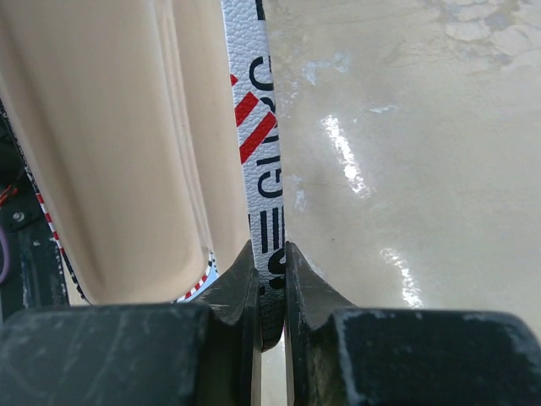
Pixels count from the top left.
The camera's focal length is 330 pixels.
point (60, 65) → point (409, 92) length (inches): 13.1
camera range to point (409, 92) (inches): 14.3
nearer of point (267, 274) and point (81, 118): point (267, 274)
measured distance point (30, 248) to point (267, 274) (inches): 20.4
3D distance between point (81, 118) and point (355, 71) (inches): 12.7
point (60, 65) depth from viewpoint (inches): 5.4
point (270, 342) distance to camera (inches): 4.5
